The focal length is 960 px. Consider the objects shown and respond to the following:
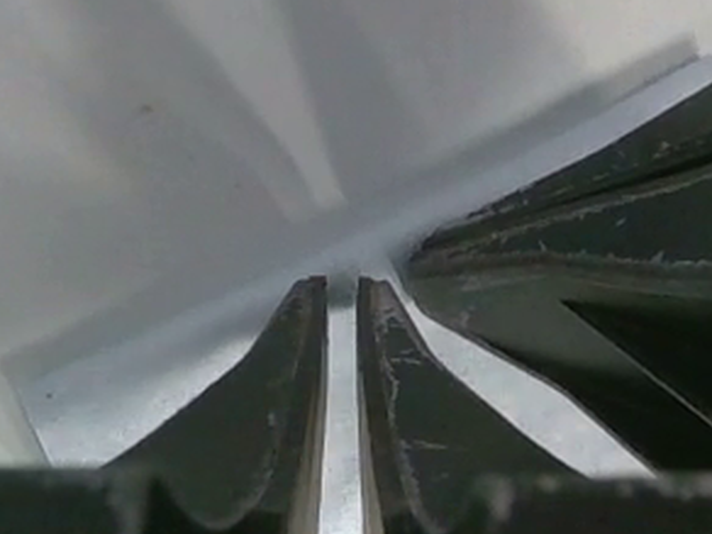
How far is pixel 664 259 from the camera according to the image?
0.100 m

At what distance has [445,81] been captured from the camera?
0.161 meters

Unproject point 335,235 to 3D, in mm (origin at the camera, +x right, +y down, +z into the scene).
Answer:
(-3, -6, 159)

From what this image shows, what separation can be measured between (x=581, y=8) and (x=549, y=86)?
0.015 metres

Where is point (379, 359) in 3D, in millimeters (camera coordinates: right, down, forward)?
(3, 10, 108)

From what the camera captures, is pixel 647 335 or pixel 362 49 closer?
pixel 647 335

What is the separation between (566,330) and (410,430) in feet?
0.159

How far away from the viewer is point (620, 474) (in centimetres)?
18.8

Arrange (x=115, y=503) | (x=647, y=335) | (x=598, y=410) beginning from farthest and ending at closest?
1. (x=598, y=410)
2. (x=647, y=335)
3. (x=115, y=503)

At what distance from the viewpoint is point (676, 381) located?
0.119m

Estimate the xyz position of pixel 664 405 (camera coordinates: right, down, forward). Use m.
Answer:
(0.041, 0.018, 0.129)

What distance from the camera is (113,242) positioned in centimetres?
14.6

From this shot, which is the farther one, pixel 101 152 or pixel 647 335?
pixel 101 152

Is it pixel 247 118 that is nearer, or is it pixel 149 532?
pixel 149 532

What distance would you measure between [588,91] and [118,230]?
8.7cm

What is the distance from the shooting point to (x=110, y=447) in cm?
15.3

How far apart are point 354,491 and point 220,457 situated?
91 mm

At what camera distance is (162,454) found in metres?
0.083

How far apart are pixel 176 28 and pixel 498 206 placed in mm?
56

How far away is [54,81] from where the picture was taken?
13.9 centimetres

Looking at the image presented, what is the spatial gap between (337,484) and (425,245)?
4.4 centimetres

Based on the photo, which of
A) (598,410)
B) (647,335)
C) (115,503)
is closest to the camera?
(115,503)

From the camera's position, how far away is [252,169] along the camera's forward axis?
0.498 feet
